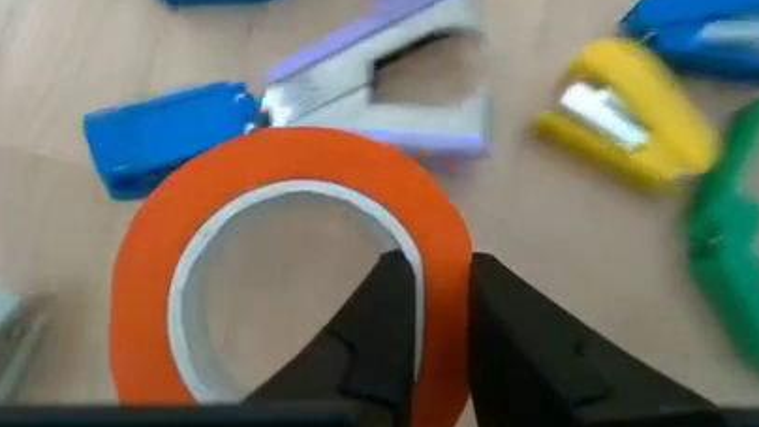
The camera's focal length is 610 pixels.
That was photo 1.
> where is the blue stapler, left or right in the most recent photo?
right
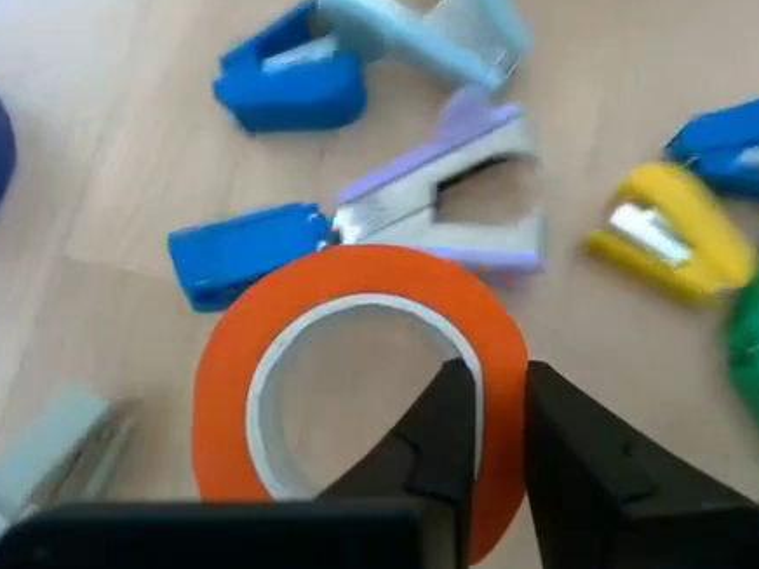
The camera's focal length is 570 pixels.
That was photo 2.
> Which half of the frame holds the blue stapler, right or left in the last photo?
right
